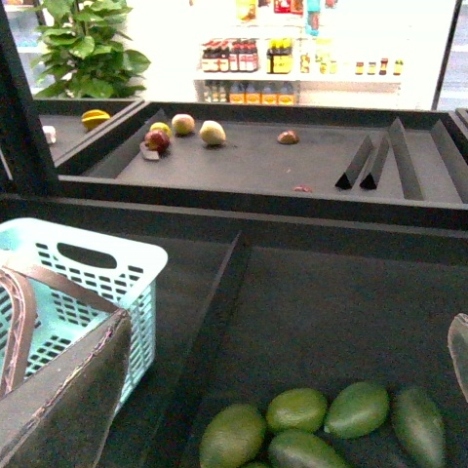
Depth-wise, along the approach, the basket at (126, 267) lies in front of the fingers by 33.4 centimeters.
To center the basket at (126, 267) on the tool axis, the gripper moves 17.7 centimeters left and 21.1 centimeters down.
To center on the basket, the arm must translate left.
